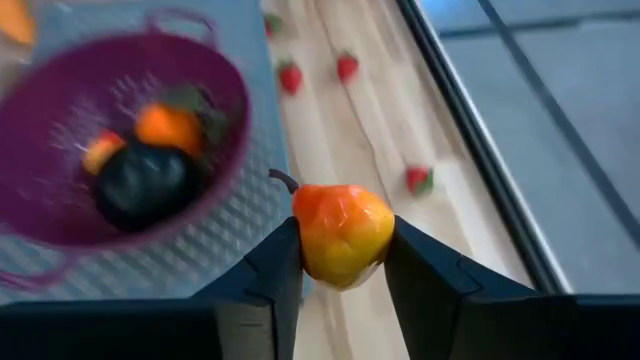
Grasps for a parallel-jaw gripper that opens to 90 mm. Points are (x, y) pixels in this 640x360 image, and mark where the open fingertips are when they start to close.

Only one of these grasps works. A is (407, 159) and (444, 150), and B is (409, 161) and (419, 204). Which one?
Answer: B

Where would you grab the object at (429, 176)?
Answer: [[399, 169], [436, 195]]

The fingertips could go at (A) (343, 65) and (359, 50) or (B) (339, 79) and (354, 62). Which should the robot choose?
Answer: B

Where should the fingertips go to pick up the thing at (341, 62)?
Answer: [[330, 67], [363, 73]]

